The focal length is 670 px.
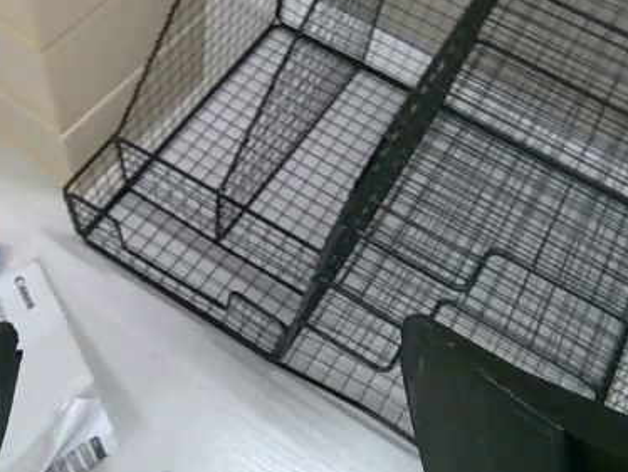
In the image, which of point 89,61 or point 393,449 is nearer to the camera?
point 89,61

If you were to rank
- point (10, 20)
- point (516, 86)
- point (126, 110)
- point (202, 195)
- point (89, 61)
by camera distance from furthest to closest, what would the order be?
1. point (516, 86)
2. point (202, 195)
3. point (126, 110)
4. point (89, 61)
5. point (10, 20)

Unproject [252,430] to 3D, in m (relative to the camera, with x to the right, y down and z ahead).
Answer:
(-0.043, 0.135, 0.456)

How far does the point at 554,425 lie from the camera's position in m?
0.087

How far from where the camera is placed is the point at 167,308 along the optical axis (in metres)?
0.490

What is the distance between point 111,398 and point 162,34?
10.12 inches

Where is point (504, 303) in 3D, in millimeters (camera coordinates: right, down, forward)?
(147, 53, 537)

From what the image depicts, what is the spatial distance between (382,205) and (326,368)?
0.148m

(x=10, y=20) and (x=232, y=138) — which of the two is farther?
(x=232, y=138)

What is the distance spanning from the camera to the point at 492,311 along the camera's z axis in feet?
1.746

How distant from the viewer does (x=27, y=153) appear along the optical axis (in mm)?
516

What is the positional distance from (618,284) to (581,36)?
20.5 centimetres

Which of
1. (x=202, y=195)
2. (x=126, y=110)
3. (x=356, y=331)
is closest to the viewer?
(x=126, y=110)

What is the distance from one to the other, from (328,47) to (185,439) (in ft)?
1.238

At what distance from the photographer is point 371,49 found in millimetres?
647

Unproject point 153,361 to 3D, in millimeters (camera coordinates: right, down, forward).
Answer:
(-116, 91, 468)

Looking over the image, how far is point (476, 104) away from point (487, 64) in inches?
1.48

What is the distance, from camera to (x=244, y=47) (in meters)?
0.617

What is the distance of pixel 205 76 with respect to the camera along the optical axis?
577 mm

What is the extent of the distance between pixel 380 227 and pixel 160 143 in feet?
0.648

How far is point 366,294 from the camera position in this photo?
1.698ft

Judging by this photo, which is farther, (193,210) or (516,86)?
(516,86)

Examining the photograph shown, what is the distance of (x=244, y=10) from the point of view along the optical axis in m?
0.596
